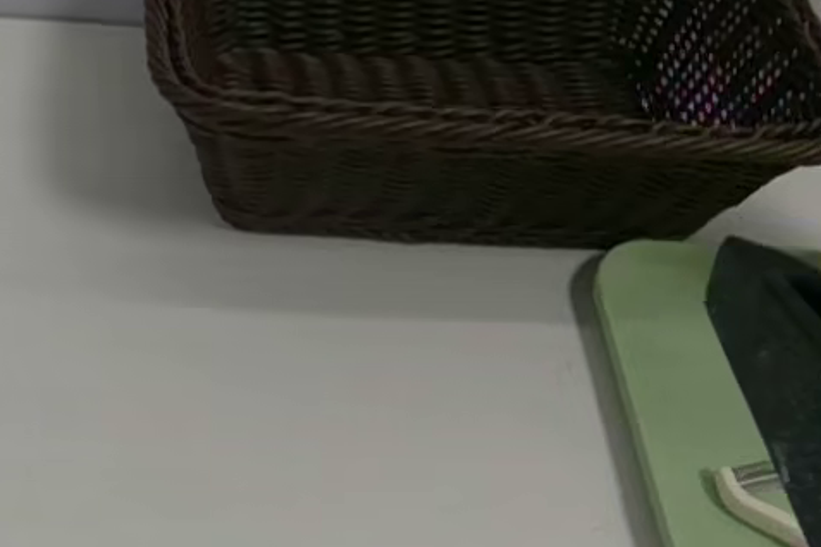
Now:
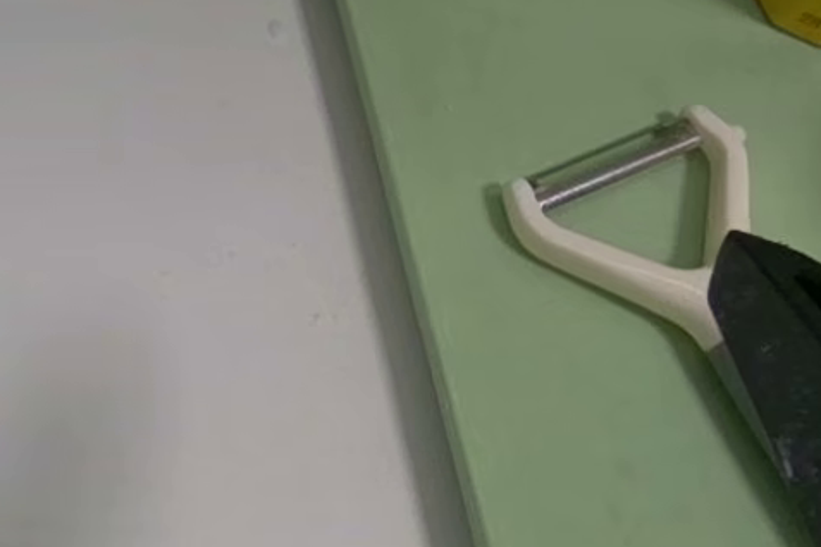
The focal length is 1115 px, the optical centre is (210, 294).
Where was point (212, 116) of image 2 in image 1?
[531, 408]
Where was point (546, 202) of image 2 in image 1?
[743, 482]
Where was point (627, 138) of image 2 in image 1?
hidden
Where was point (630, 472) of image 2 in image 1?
out of view
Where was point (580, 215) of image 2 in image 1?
[767, 493]
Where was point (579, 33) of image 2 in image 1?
hidden
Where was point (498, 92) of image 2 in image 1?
[710, 418]
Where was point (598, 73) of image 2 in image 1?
hidden
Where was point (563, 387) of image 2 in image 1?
out of view
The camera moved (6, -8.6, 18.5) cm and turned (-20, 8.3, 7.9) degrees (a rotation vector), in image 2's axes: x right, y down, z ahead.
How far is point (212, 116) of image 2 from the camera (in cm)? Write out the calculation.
In image 1: (531, 408)
Lens distortion: small
With the camera's turn undone = (531, 408) rotated by (20, -8.3, -7.9) degrees = (354, -19)
Parallax in x = 354 - 212 = 142 px
Pixels from centre = 354 - 210 = 144 px
Depth = (focal length * move right - pixels from centre * move ahead) / parallax = (1115 * 6 - 144 * 18.5) / 142 = (6690 - 2664) / 142 = 4026 / 142 = 28.4 cm
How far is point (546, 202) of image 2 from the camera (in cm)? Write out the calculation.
In image 1: (743, 482)
Lens distortion: small
With the camera's turn undone = (743, 482) rotated by (20, -8.3, -7.9) degrees = (554, 28)
Parallax in y = 28 - 202 = -174 px
Pixels from centre = 28 - 294 = -266 px
Depth = (focal length * move down - pixels from centre * move ahead) / parallax = (1115 * (-8.6) - (-266) * 18.5) / (-174) = (-9589 - (-4921)) / (-174) = -4668 / (-174) = 26.8 cm
